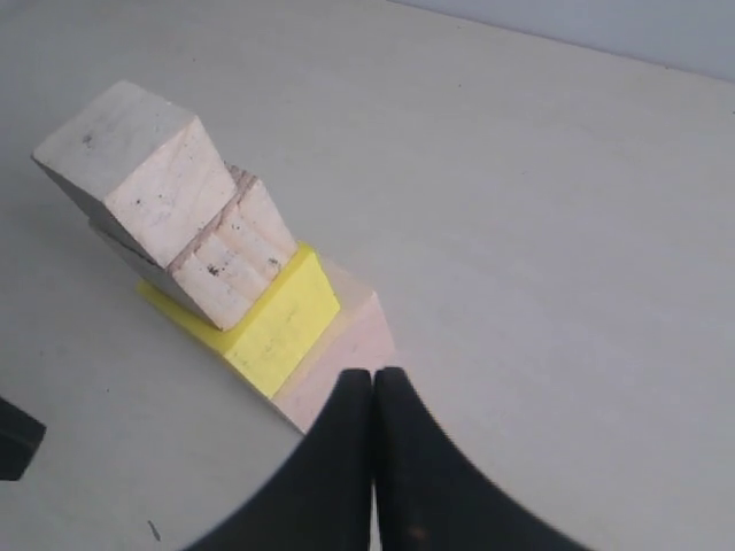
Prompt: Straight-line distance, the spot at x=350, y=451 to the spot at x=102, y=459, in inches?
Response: approximately 13.6 inches

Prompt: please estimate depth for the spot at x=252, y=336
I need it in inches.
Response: approximately 9.5 inches

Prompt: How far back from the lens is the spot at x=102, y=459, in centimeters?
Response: approximately 36.8 centimeters

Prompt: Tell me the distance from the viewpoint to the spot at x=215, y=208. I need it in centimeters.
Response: approximately 20.4 centimeters

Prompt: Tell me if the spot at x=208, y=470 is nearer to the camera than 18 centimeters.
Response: no

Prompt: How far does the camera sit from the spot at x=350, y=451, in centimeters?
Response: approximately 8.4 centimeters

